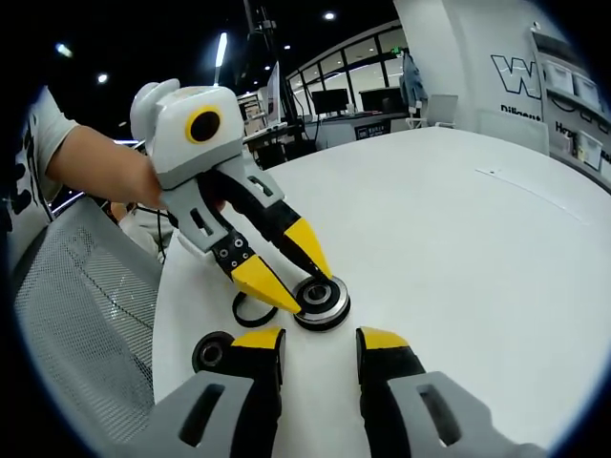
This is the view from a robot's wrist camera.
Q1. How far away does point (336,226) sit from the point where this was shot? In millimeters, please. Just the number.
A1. 237

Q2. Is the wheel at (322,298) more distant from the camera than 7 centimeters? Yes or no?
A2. Yes.

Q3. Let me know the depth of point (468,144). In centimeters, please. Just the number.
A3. 46.5

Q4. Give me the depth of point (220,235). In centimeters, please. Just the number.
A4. 12.2

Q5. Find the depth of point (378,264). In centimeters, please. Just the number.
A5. 17.2

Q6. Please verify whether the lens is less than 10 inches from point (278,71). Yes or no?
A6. No.

